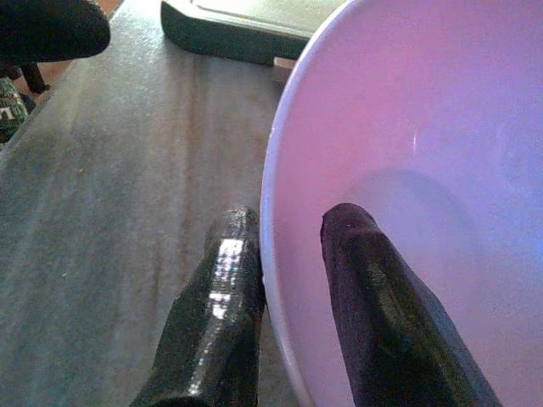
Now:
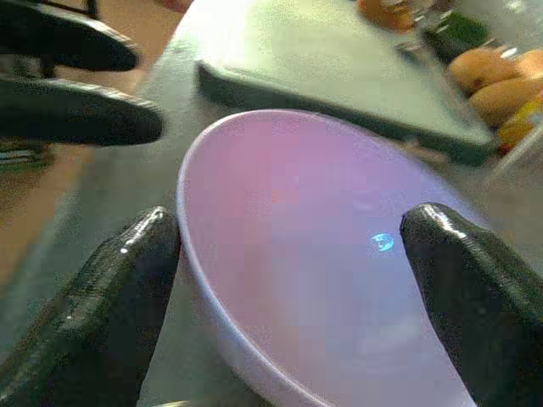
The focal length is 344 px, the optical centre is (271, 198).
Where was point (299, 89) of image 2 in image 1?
[282, 25]
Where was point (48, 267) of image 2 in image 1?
out of view
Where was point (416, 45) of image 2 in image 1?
out of view
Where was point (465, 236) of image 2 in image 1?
on the gripper
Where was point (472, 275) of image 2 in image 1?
on the gripper
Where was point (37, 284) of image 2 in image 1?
out of view
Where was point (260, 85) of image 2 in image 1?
[232, 23]
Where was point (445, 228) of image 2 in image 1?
on the gripper
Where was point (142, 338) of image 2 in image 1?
on the gripper
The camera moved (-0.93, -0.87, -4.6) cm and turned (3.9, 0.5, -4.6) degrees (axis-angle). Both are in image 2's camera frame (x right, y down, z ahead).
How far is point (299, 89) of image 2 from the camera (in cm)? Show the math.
In image 1: (282, 25)
Lens distortion: small
Corrected for the turn = (282, 25) rotated by (-3.9, -0.5, 4.6) degrees = (291, 55)
Disparity in y = 55 - 89 = -34 px
Pixels from centre = 55 - 198 = -143 px
Depth = (focal length * move down - pixels from centre * move ahead) / disparity = (344 * (-0.87) - (-143) * (-4.6)) / (-34) = (-299.28 - 657.8) / (-34) = -957.08 / (-34) = 28.1 cm
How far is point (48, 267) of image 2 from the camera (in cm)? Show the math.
In image 1: out of view, so can't triangulate
Depth ~ 14.7 cm
